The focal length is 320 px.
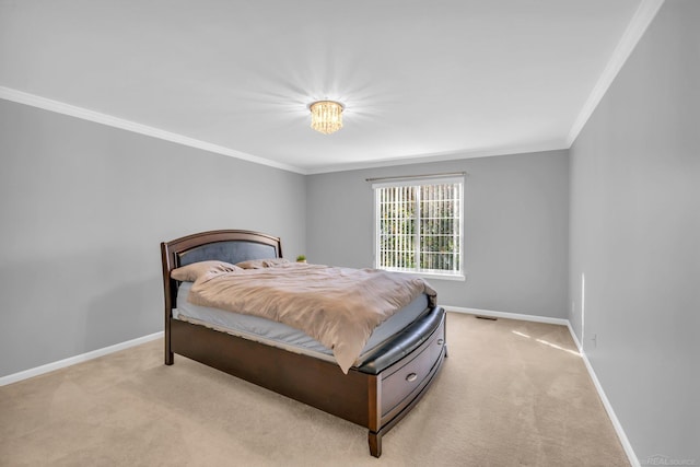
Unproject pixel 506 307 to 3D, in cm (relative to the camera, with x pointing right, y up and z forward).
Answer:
(227, -108, 463)

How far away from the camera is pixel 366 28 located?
181 centimetres

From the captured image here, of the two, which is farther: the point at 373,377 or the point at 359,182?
the point at 359,182

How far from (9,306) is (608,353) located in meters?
4.77

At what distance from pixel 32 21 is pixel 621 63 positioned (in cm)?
352

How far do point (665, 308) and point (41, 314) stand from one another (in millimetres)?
4480

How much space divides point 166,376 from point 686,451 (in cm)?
340

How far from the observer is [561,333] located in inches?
155

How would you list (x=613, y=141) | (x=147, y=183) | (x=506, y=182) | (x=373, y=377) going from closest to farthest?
(x=373, y=377)
(x=613, y=141)
(x=147, y=183)
(x=506, y=182)

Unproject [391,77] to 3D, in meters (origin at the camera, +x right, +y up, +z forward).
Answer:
(0.31, 1.17, 2.39)

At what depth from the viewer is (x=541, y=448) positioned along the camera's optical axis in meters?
1.90

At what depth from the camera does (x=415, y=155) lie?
5.02 metres

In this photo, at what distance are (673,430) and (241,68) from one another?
3.09 meters

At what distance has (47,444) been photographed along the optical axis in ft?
6.45

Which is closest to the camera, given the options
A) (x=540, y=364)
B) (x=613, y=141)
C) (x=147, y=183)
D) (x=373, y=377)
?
(x=373, y=377)

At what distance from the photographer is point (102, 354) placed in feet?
10.8

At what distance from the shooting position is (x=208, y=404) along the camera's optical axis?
242cm

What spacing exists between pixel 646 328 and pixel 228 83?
3.13 m

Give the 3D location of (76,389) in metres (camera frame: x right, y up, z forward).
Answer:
(-2.24, -1.28, 2.62)

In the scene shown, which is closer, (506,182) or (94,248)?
(94,248)

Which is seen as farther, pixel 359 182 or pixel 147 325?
pixel 359 182

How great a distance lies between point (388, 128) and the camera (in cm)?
362

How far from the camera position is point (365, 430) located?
6.91ft
